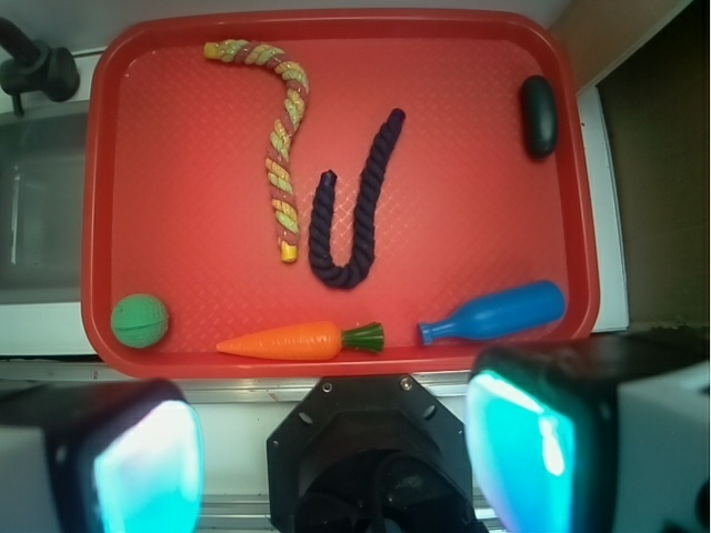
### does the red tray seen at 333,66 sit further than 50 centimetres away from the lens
no

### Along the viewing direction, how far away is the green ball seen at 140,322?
27.3 centimetres

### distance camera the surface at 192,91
31.0 centimetres

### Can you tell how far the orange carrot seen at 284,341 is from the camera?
27.7 centimetres

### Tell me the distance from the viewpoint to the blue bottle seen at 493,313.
27.0 centimetres

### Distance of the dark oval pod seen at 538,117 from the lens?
29.7 centimetres

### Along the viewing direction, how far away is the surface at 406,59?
31.6 centimetres

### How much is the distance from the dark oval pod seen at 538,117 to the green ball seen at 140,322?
36.0 centimetres

